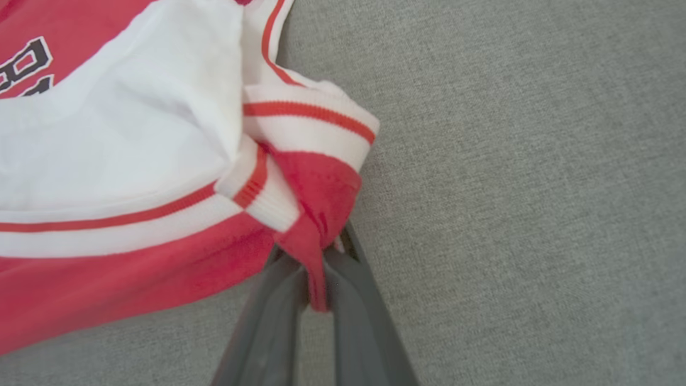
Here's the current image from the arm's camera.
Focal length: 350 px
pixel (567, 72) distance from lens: 16 centimeters
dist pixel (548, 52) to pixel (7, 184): 25 centimeters
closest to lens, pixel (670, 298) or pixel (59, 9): Pixel (670, 298)
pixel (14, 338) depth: 14 centimeters
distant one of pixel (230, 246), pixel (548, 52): Pixel (548, 52)
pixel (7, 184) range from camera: 14 centimeters
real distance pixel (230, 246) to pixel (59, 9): 19 centimeters
